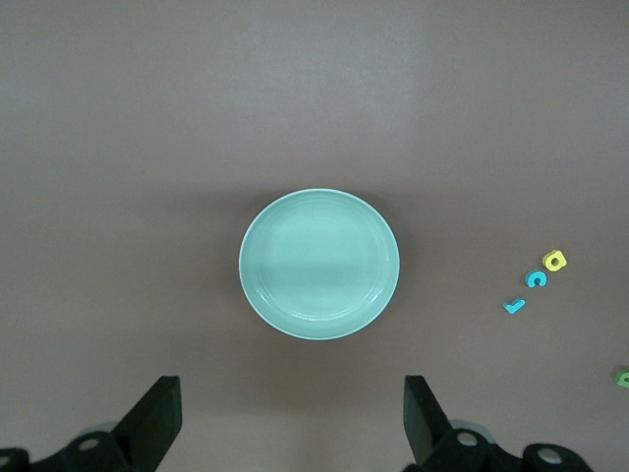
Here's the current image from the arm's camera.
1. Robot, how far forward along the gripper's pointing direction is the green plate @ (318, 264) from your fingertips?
about 330 millimetres
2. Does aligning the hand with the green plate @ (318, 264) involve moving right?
yes
